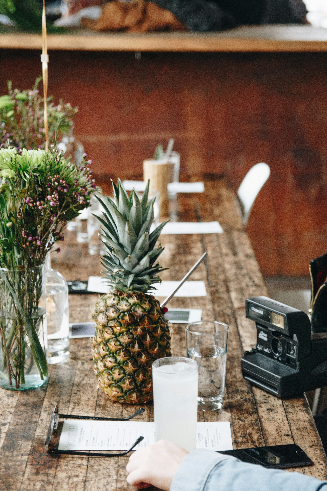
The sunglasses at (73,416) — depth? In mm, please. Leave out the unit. 1069
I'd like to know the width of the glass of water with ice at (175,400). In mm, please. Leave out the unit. 56
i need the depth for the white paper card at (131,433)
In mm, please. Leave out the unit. 1038
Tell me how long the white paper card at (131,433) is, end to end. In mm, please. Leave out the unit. 225
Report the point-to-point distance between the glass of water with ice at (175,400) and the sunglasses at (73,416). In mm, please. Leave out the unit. 165
